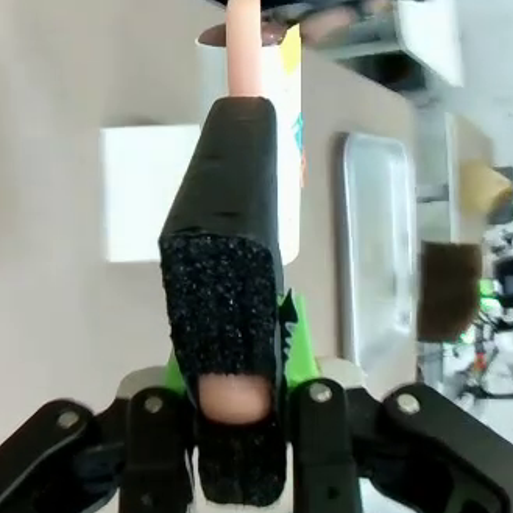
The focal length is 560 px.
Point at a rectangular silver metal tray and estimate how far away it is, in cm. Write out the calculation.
Location: (378, 208)
Endpoints: (378, 137), (378, 364)
Apparent size = 364 - 137 = 227 px
Physical size ≈ 36.9 cm
Distance from the camera = focal length · physical size / apparent size = 560 · 36.9 / 227 = 91.0 cm
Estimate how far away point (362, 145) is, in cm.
84.9
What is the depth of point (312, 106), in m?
0.732
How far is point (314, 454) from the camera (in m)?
0.090
